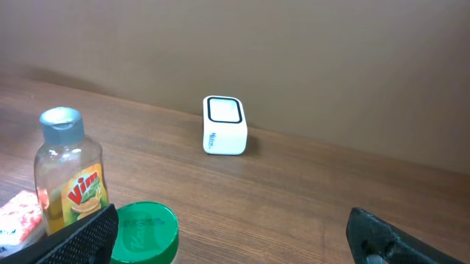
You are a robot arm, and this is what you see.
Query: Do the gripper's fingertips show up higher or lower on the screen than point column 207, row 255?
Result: higher
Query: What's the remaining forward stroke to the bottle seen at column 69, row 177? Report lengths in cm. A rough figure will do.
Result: 11 centimetres
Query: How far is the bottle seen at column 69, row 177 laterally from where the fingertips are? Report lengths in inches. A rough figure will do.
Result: 6 inches to the left
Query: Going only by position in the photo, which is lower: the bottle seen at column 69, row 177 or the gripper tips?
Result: the gripper tips
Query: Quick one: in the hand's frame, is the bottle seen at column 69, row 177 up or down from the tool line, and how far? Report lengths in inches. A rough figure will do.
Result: 2 inches down
